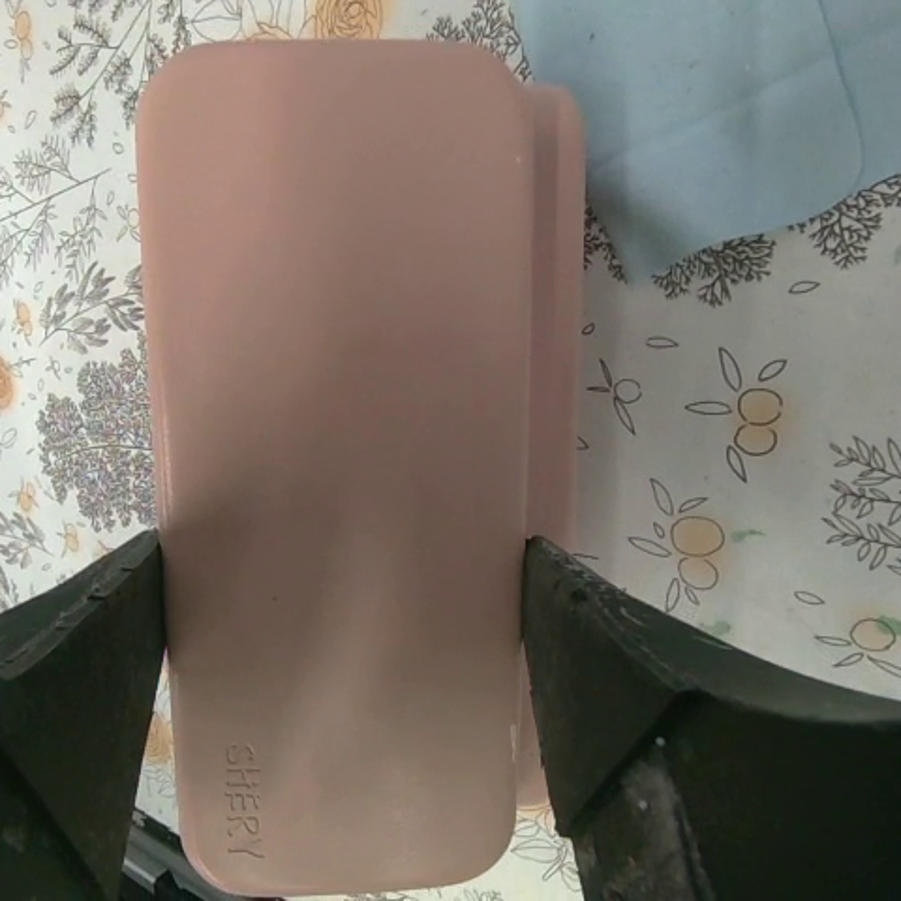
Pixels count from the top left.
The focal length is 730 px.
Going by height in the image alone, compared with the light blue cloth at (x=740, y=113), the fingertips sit lower.
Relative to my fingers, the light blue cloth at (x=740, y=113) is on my right.
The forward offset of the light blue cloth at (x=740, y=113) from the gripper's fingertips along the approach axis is 85 mm.
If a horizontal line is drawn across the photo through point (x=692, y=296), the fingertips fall below it.
